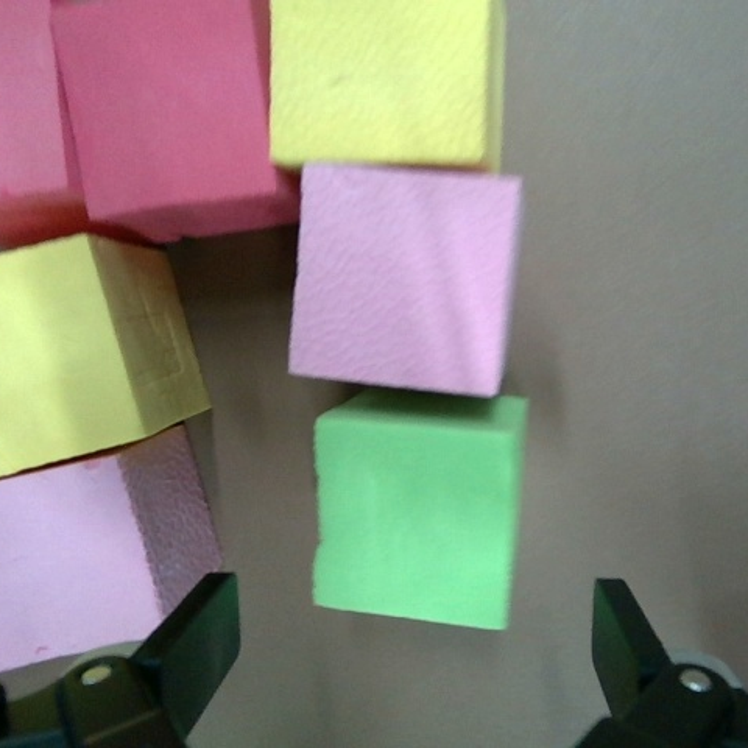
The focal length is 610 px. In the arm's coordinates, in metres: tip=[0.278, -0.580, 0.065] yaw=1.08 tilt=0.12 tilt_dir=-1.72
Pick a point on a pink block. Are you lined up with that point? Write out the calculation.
Pink block: at (404, 281)
Where the gripper would land: (422, 594)
Error right in the picture ≈ -0.003 m
Error up in the picture ≈ 0.089 m
Picture right, in the arm's axes = (cos(yaw), sin(yaw)) = (cos(1.08), sin(1.08)) = (0.471, 0.882)
Picture up, in the arm's axes = (-sin(yaw), cos(yaw)) = (-0.882, 0.471)
Move = error right · picture right + error up · picture up = -0.003 · (0.471, 0.882) + 0.089 · (-0.882, 0.471) = (-0.080, 0.039) m
Target = tip + move = (0.278, -0.580) + (-0.080, 0.039) = (0.198, -0.541) m
Distance to move = √((-0.080)² + 0.039²) = 0.089 m
Lined up (within 0.02 m)? 0.089 ≥ 0.02, so no
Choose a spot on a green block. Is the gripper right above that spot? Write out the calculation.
Green block: at (419, 507)
Where the gripper would land: (422, 594)
Error right in the picture ≈ 0.001 m
Error up in the picture ≈ 0.026 m
Picture right, in the arm's axes = (cos(yaw), sin(yaw)) = (cos(1.08), sin(1.08)) = (0.471, 0.882)
Picture up, in the arm's axes = (-sin(yaw), cos(yaw)) = (-0.882, 0.471)
Move = error right · picture right + error up · picture up = 0.001 · (0.471, 0.882) + 0.026 · (-0.882, 0.471) = (-0.022, 0.013) m
Target = tip + move = (0.278, -0.580) + (-0.022, 0.013) = (0.256, -0.567) m
Distance to move = √((-0.022)² + 0.013²) = 0.026 m
Lined up (within 0.02 m)? 0.026 ≥ 0.02, so no
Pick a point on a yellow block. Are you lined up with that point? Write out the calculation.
Yellow block: at (385, 78)
Where the gripper would land: (422, 594)
Error right in the picture ≈ -0.005 m
Error up in the picture ≈ 0.141 m
Picture right, in the arm's axes = (cos(yaw), sin(yaw)) = (cos(1.08), sin(1.08)) = (0.471, 0.882)
Picture up, in the arm's axes = (-sin(yaw), cos(yaw)) = (-0.882, 0.471)
Move = error right · picture right + error up · picture up = -0.005 · (0.471, 0.882) + 0.141 · (-0.882, 0.471) = (-0.127, 0.062) m
Target = tip + move = (0.278, -0.580) + (-0.127, 0.062) = (0.151, -0.518) m
Distance to move = √((-0.127)² + 0.062²) = 0.141 m
Lined up (within 0.02 m)? 0.141 ≥ 0.02, so no
